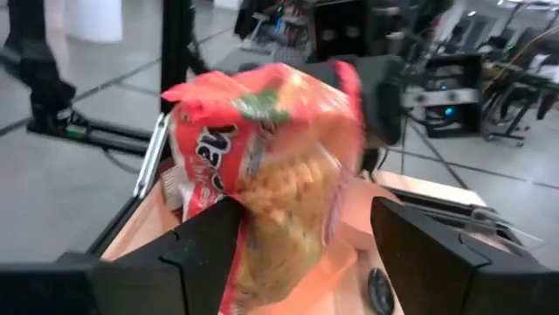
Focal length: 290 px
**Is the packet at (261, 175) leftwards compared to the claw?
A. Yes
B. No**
A

